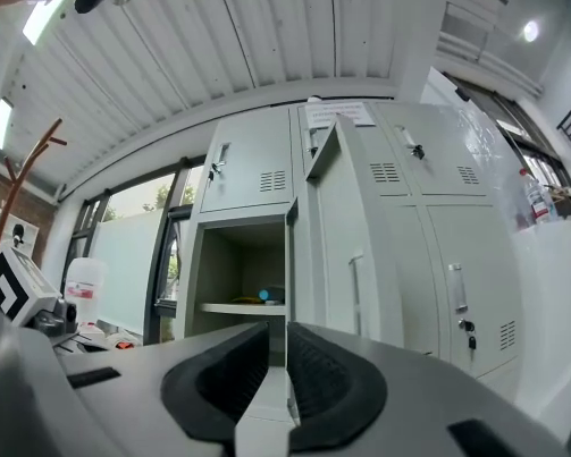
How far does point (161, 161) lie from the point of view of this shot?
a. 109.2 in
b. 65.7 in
b
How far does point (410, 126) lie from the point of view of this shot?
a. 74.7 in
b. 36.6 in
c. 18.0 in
c
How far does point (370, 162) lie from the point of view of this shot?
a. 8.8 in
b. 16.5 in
b
